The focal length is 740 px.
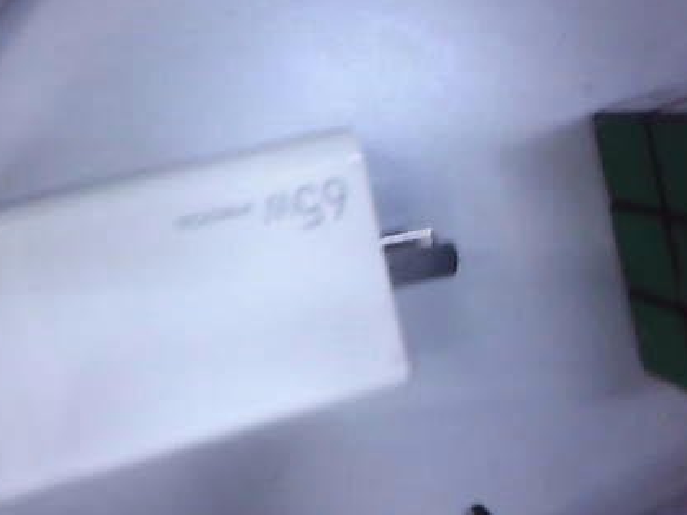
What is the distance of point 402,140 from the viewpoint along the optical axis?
0.158 metres

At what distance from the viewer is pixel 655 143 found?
0.144 m

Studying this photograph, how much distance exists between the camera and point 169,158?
0.147m

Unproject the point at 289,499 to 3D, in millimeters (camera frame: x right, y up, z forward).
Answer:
(-12, -52, 161)

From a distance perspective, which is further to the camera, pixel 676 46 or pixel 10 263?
pixel 676 46

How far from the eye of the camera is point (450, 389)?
16.7cm

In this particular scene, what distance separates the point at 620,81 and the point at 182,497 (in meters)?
0.130

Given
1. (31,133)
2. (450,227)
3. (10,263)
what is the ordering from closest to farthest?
(10,263) < (31,133) < (450,227)

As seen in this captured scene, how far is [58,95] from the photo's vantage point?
0.464 ft

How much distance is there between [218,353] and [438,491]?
0.074 metres

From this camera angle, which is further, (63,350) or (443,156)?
(443,156)

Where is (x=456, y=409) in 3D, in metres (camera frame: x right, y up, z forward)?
(0.025, -0.033, 0.168)

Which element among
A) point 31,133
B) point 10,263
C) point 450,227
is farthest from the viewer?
point 450,227

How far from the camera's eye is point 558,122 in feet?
0.543

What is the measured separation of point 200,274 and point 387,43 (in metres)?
0.069

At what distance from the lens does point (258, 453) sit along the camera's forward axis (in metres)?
0.159

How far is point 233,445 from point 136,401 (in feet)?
0.144

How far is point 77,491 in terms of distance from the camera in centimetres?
15.0

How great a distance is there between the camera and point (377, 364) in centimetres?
12.5

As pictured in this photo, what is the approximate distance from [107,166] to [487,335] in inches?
3.51

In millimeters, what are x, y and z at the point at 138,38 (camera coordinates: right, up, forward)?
(-40, 43, 144)

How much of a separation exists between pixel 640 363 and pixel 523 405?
0.029m
